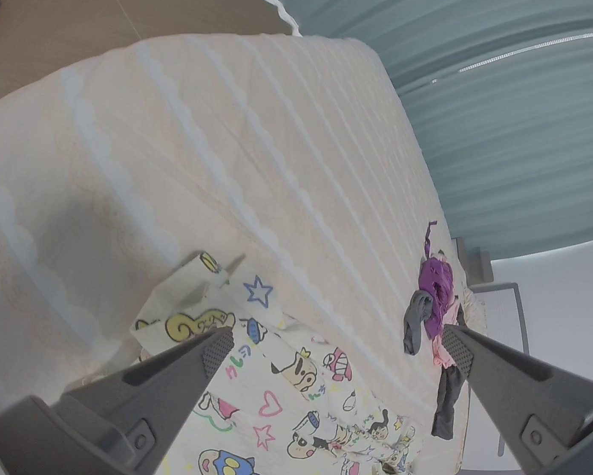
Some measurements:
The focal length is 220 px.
**Between the spot at [153, 160] and the spot at [460, 214], which is further from where the shot was taken? Return JSON.**
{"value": "spot at [460, 214]"}

**depth of the spot at [485, 328]
Answer in metres. Return JSON.**
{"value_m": 1.236}

**how much behind the spot at [234, 310] is the spot at [452, 409]
Answer in metres. Return JSON.**
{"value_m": 0.345}

